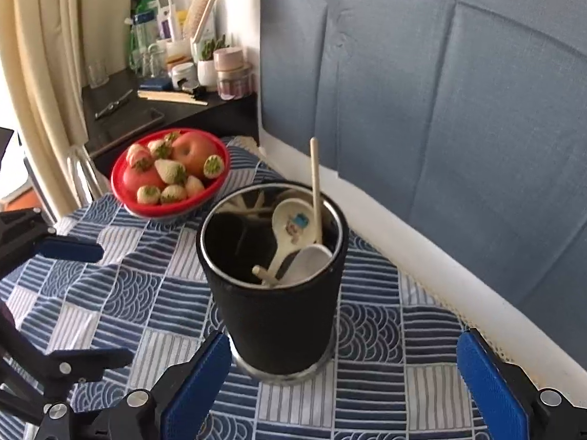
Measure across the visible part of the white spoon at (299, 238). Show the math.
Real size ~ 3.5 cm
Endpoints: (275, 236), (315, 240)
Size in pixels = sqrt((315 - 275)**2 + (240 - 236)**2) = 40 px
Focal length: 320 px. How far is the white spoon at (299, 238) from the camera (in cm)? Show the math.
Distance from the camera = focal length * real size / size in pixels = 320 * 3.5 / 40 = 28.0 cm
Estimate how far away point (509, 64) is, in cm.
22.6
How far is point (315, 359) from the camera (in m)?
0.290
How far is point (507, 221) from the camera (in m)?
0.318
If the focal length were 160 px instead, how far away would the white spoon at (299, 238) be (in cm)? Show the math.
Distance from the camera = focal length * real size / size in pixels = 160 * 3.5 / 40 = 14.0 cm
